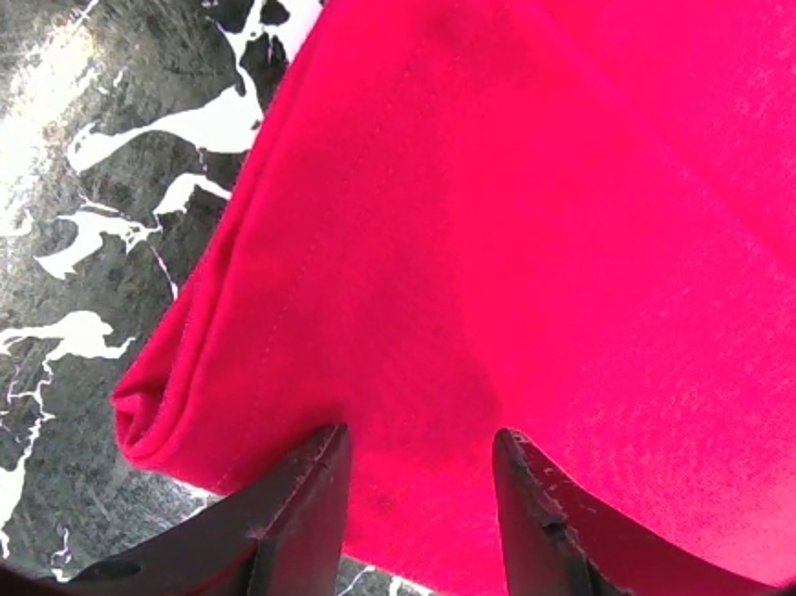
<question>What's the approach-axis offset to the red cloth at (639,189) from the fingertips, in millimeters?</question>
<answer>39 millimeters</answer>
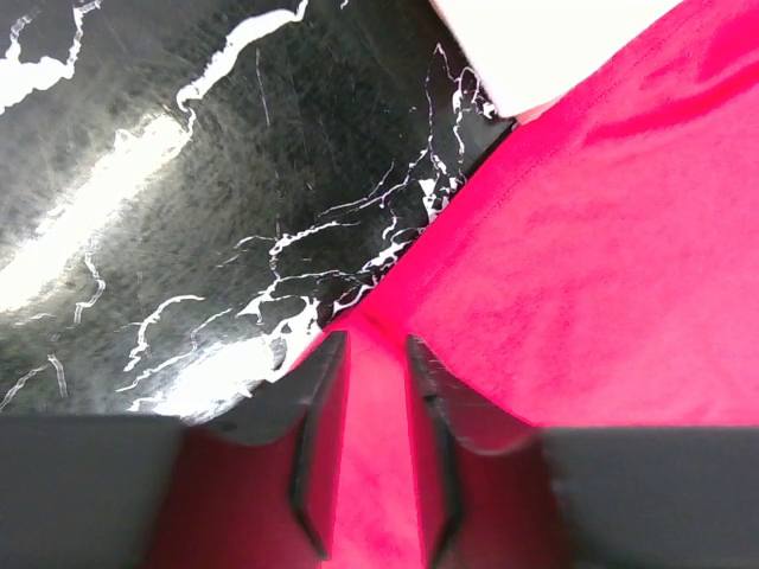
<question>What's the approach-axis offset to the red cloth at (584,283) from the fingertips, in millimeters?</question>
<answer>56 millimeters</answer>
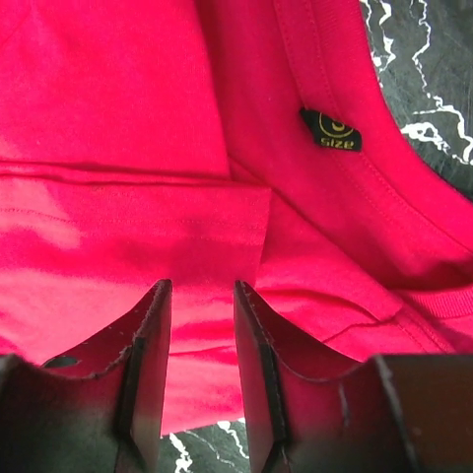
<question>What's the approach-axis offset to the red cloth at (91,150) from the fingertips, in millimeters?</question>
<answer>40 millimeters</answer>
